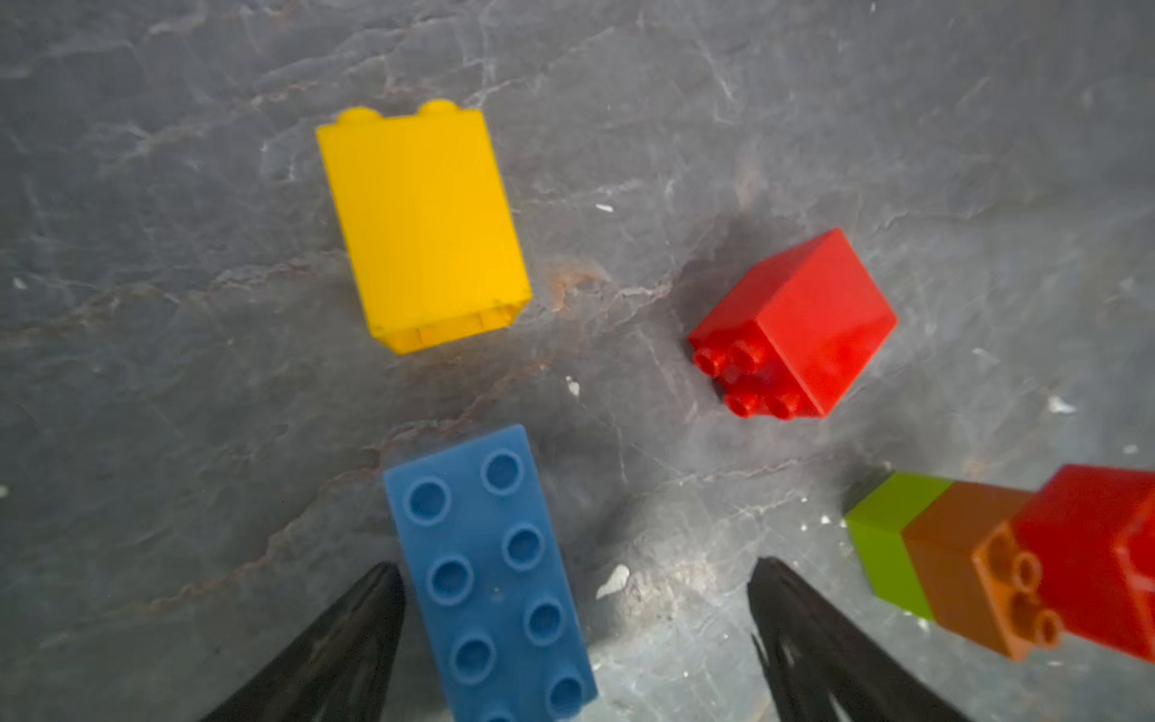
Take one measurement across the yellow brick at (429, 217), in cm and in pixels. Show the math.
True size ~ 3.3 cm
Edges: (344, 240), (506, 197)
Size in the image = sqrt((506 - 344)**2 + (240 - 197)**2) = 168 px
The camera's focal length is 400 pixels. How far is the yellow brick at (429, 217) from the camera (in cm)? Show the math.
Distance from the camera = focal length * true size / size in the image = 400 * 3.3 / 168 = 7.9 cm
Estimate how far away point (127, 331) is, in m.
0.091
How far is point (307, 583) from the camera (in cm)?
9.7
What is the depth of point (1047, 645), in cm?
10.5
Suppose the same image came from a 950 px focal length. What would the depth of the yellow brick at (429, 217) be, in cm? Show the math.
Distance from the camera = focal length * true size / size in the image = 950 * 3.3 / 168 = 18.7 cm
